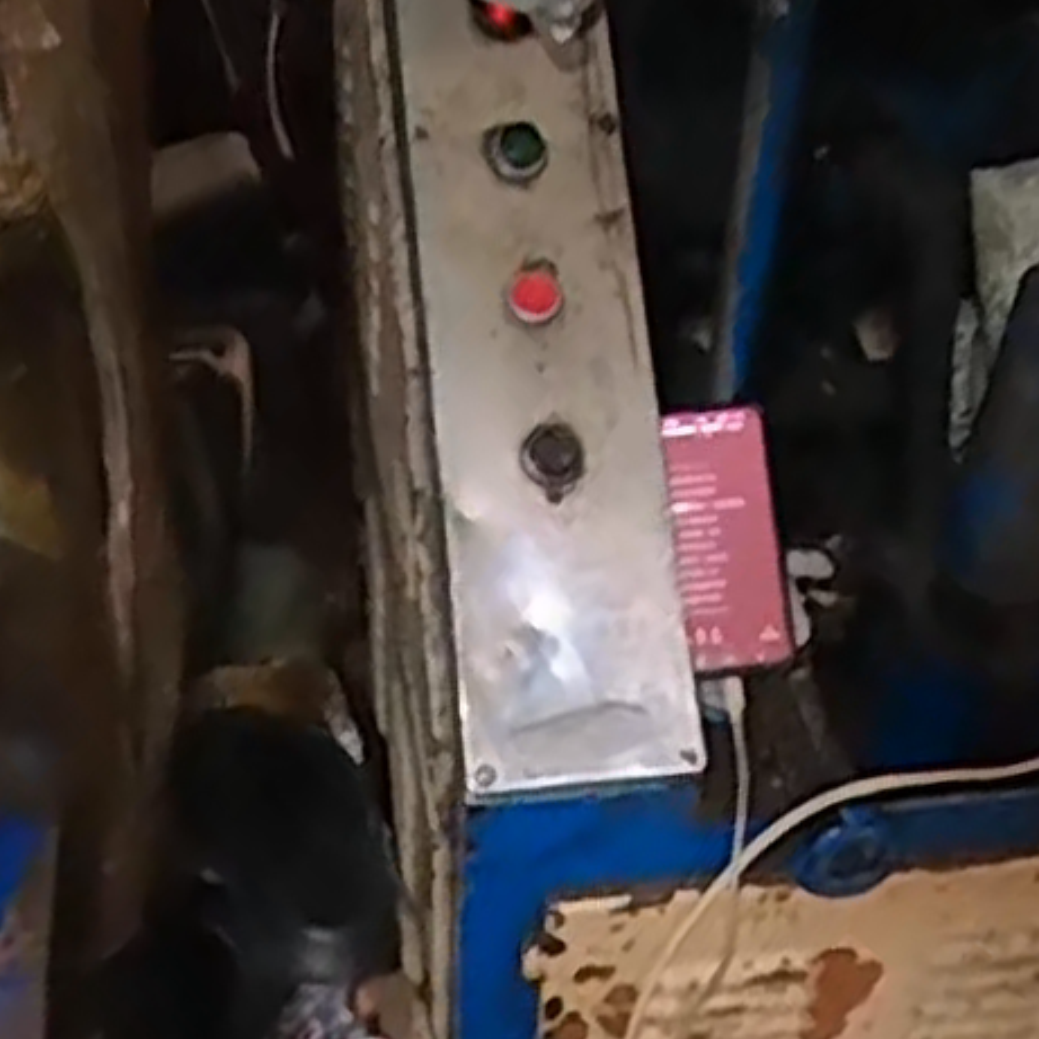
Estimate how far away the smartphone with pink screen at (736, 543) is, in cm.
90.8
